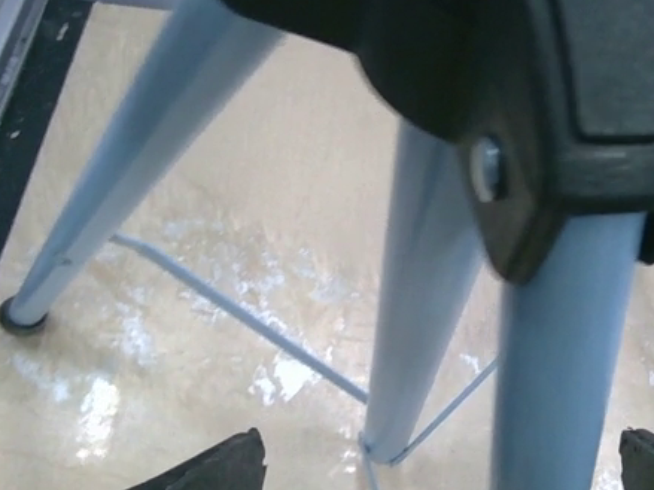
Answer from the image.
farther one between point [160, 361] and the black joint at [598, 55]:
point [160, 361]
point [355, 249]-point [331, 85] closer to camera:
point [355, 249]
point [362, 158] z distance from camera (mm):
384
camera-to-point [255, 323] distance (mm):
336
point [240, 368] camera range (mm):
325
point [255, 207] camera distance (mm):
368
